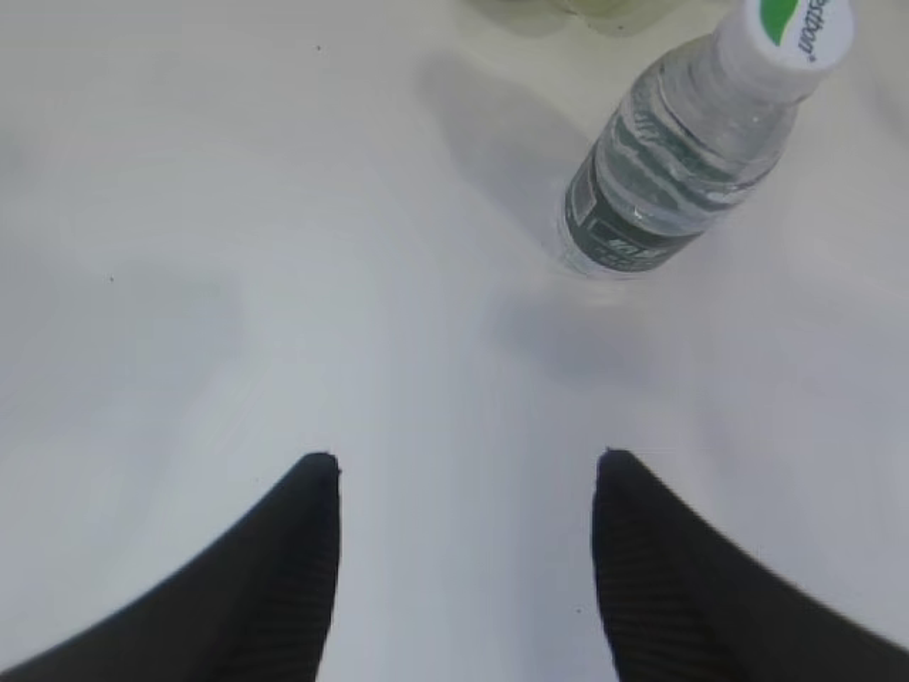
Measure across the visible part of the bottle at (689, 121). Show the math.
True size ~ 5.6 cm
Edge pixels: (632, 84), (769, 173)
Apparent size = sqrt((769 - 632)**2 + (173 - 84)**2) = 163 px
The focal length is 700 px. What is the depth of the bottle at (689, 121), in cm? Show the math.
Depth = focal length * true size / apparent size = 700 * 5.6 / 163 = 24.0 cm
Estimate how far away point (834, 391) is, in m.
0.35
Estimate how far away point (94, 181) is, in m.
0.34
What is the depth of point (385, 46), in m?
0.36
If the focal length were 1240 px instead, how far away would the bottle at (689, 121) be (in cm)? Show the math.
Depth = focal length * true size / apparent size = 1240 * 5.6 / 163 = 42.6 cm
